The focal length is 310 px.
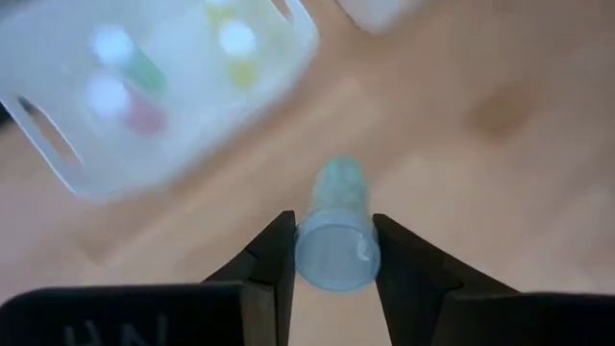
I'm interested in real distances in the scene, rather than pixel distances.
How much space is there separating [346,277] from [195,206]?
211 millimetres

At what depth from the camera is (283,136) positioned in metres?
0.290

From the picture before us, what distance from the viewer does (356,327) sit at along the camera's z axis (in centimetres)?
28.0

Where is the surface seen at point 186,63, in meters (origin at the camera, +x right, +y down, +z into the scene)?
(-0.109, -0.099, 0.272)

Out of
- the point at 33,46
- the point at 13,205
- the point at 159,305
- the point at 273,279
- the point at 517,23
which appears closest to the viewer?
the point at 159,305

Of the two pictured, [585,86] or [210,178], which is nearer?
[210,178]

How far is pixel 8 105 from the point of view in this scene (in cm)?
19.9

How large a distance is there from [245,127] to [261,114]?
0.019 metres

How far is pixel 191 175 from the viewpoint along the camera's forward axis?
27.8 cm

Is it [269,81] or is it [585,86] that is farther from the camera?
[585,86]

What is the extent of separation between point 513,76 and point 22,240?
0.483m

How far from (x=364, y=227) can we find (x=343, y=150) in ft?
0.665

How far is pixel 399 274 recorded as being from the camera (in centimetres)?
8.2

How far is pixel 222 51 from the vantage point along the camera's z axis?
0.275 metres

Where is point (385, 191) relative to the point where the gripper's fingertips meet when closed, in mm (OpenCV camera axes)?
(61, -4, 185)

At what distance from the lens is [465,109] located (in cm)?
31.1

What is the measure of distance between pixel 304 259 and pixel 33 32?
0.269 m

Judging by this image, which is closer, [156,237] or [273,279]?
[273,279]

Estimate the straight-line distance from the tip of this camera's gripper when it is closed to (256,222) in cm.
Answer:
18.2

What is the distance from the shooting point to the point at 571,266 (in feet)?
1.002

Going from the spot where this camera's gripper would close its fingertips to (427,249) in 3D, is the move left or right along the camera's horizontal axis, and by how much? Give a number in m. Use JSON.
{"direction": "right", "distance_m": 0.019}

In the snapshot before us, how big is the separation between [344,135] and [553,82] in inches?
9.19

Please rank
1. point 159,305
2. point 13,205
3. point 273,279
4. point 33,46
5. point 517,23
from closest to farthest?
point 159,305
point 273,279
point 33,46
point 13,205
point 517,23

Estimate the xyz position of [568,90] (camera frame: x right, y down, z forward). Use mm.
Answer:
(272, -90, 324)

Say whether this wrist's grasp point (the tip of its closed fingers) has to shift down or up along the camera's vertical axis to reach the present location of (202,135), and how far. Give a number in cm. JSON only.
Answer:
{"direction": "up", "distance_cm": 5.4}

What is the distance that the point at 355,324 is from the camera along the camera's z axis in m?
0.280

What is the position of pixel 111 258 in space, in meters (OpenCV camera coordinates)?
(-0.171, 0.070, 0.265)
